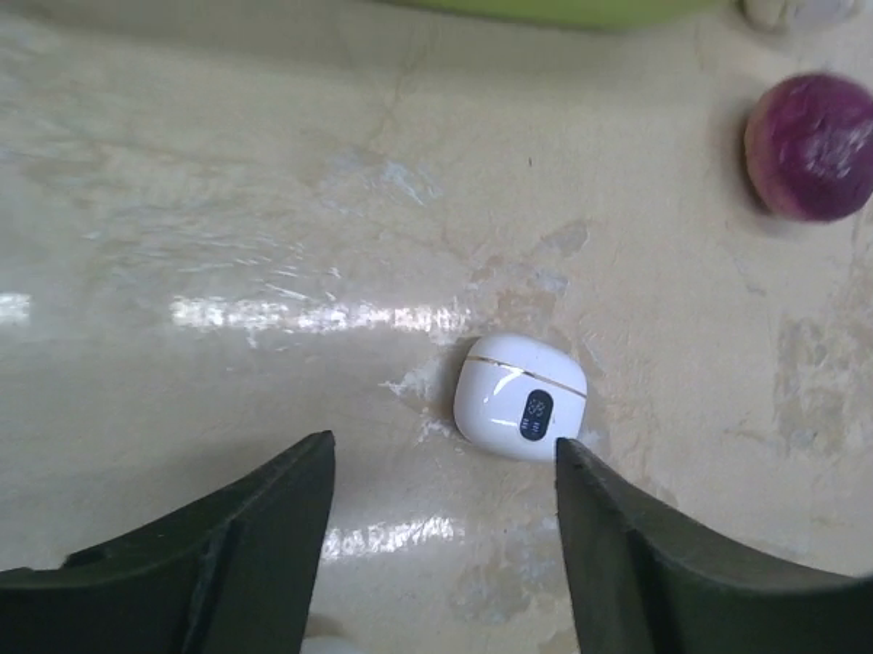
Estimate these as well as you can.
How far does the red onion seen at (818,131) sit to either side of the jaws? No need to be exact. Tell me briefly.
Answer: It's 17 centimeters right.
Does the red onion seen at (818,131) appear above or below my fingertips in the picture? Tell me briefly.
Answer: In the picture, the red onion seen at (818,131) is above the fingertips.
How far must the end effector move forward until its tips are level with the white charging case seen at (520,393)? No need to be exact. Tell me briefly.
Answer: Something like 4 centimeters.
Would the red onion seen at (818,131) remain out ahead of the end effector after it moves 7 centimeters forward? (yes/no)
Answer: yes
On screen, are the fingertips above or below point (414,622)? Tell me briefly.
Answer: In the picture, the fingertips are above point (414,622).
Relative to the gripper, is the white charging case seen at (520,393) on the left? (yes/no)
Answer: no
